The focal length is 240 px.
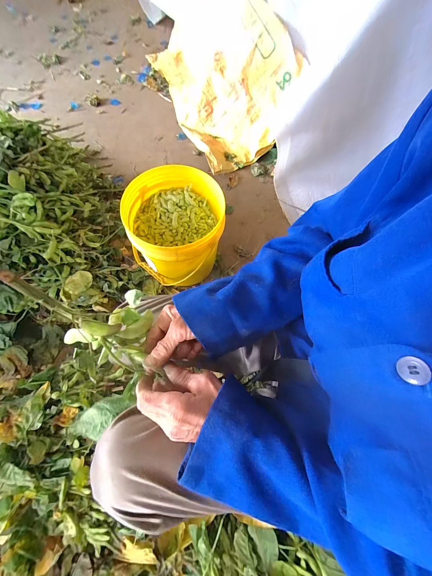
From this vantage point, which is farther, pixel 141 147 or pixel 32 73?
pixel 32 73

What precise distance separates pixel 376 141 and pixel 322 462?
0.980m

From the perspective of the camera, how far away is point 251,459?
0.237 m

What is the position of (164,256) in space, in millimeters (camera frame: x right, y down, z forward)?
(-121, -74, 556)

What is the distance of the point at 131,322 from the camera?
11.48 inches

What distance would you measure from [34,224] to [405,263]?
2.519 feet

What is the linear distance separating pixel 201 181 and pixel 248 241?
301mm

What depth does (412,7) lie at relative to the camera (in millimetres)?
564

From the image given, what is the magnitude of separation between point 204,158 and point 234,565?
47.16 inches

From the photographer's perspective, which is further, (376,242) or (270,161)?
(270,161)

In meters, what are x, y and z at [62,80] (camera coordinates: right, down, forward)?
(-0.836, -1.128, 1.298)

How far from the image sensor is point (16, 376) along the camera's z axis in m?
0.650

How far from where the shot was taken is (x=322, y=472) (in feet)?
0.747

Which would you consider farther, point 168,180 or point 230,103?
point 230,103

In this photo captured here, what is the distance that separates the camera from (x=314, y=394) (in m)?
0.279

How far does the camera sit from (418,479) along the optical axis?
5.33 inches

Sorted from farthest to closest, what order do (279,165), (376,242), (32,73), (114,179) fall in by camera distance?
1. (32,73)
2. (114,179)
3. (279,165)
4. (376,242)

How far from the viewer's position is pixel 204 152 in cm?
99.7

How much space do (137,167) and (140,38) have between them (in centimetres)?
121.3

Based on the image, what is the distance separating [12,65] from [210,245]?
175.3cm

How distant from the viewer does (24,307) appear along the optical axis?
24.88 inches

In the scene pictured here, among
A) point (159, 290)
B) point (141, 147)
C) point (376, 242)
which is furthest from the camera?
point (141, 147)

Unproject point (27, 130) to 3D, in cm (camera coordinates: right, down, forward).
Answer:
(-54.4, -45.5, 68.9)
